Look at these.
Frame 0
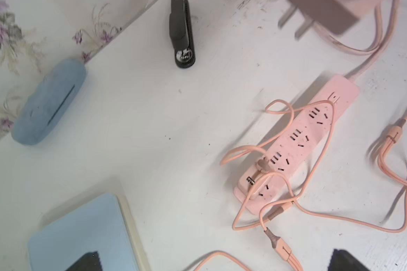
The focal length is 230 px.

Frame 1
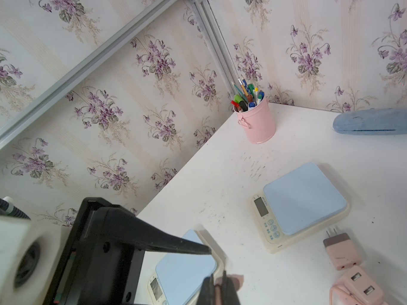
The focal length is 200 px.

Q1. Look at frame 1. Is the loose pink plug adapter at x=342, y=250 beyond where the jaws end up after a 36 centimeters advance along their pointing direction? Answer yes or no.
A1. no

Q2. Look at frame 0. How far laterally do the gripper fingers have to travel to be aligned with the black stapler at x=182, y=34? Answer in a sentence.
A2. My estimate is 5.3 centimeters left.

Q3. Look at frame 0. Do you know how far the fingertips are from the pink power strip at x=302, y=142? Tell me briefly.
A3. About 25.6 centimeters.

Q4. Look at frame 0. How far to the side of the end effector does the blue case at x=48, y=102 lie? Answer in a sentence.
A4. It comes to 27.7 centimeters left.

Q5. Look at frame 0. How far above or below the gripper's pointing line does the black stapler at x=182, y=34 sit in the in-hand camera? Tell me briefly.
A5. 4.8 centimeters up in the wrist view.

